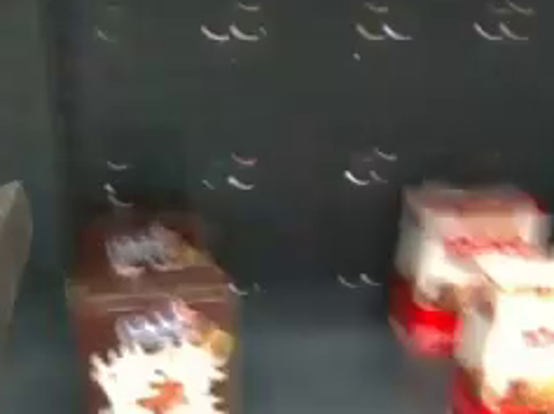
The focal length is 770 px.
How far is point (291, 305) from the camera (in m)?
0.654
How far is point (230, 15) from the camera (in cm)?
54.1
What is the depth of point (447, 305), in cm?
61.0
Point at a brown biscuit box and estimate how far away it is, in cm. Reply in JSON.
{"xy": [153, 305], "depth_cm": 41.8}
